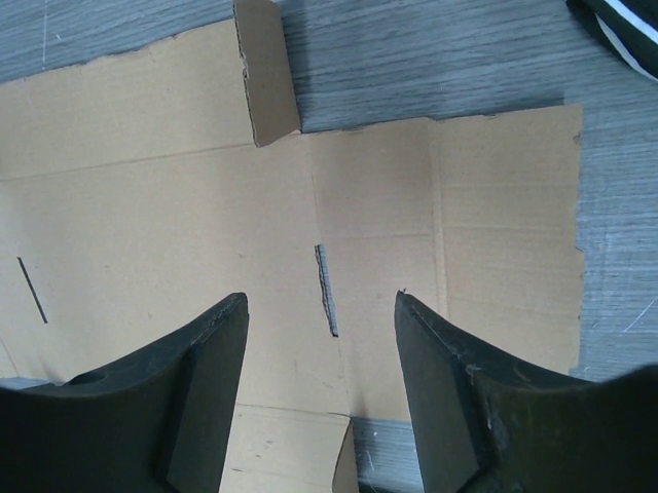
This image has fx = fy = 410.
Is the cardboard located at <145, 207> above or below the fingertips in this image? above
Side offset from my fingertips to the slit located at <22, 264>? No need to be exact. 24 centimeters left
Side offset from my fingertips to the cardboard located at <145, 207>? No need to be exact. 11 centimeters left
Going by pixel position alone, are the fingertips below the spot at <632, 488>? no
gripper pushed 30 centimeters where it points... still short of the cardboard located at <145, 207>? no
